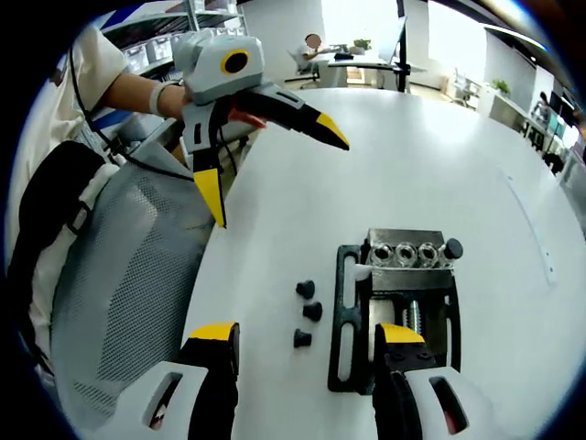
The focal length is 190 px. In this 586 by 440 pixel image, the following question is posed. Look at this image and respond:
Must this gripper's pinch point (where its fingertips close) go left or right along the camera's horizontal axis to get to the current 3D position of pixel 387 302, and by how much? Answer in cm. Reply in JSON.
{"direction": "right", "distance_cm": 6.9}

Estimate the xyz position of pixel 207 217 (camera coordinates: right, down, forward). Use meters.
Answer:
(-0.144, -0.022, 0.271)

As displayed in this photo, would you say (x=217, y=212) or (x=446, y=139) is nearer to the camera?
(x=217, y=212)

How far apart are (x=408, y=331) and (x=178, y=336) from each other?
0.869 feet

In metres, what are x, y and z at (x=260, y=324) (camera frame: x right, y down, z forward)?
(-0.041, 0.092, 0.177)

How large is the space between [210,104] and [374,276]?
0.707 feet

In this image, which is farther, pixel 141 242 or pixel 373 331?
pixel 141 242

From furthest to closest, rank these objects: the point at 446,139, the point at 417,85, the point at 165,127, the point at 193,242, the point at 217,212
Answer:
the point at 417,85 > the point at 165,127 > the point at 446,139 > the point at 193,242 > the point at 217,212

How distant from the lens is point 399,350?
67 millimetres

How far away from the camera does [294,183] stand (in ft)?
0.918

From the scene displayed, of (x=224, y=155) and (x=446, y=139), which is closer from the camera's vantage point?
(x=446, y=139)

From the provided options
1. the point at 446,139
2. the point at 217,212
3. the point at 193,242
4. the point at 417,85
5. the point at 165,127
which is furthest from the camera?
the point at 417,85

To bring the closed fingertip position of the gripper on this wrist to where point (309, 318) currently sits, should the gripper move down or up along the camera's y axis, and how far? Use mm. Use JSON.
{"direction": "down", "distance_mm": 20}

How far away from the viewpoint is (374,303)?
0.485ft

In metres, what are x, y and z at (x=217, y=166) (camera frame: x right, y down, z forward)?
(-0.067, -0.053, 0.138)

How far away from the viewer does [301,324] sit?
0.172 meters

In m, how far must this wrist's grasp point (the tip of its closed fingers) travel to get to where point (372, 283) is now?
0.058

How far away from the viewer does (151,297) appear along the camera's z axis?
0.603ft

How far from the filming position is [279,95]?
17.1 centimetres

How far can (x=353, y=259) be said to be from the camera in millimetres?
200

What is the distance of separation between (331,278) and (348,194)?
4.66 inches

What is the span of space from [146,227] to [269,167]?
0.217 meters

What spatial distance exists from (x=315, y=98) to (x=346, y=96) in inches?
3.85

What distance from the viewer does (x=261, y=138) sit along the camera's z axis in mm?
379

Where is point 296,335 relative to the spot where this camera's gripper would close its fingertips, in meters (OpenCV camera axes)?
(-0.009, 0.031, 0.032)

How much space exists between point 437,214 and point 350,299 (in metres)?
0.166

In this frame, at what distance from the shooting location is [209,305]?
19.4 cm
